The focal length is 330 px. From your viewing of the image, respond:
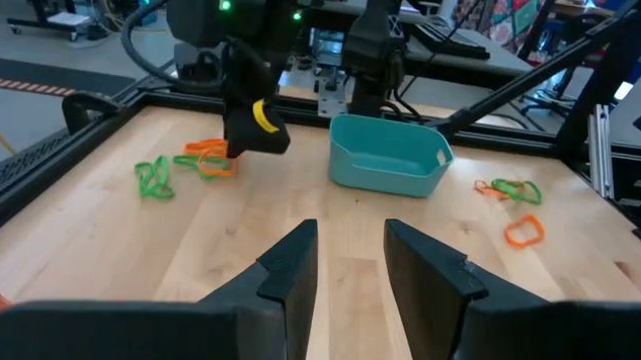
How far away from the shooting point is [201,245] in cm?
31.0

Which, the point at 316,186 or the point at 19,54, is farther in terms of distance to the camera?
the point at 19,54

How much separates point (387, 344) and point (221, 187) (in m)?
0.24

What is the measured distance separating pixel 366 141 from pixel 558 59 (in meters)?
0.33

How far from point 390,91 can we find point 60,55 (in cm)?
359.4

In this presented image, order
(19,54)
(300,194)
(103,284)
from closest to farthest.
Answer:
(103,284), (300,194), (19,54)

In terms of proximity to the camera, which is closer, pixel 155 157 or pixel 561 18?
pixel 155 157

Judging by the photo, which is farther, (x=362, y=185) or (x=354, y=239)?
(x=362, y=185)

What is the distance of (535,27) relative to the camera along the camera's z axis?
123.50 inches

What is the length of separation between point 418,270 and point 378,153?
0.40 meters

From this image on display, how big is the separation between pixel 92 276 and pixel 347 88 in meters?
0.52

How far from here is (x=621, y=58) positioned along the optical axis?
1.593ft

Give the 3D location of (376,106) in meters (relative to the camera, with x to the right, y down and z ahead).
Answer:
(0.092, -0.122, 0.544)

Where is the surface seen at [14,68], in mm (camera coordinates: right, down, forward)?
(-2404, -879, 2574)

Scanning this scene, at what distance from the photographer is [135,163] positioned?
399mm

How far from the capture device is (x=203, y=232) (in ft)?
1.06

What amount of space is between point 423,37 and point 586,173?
0.53 m

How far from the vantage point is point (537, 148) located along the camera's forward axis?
0.57 metres

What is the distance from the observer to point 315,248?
8.8 centimetres

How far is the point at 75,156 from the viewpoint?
38.0 cm

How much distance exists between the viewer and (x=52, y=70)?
2658 millimetres

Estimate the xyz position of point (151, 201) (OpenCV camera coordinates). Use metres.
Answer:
(-0.181, 0.023, 0.349)

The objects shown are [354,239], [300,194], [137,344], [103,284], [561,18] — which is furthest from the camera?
[561,18]
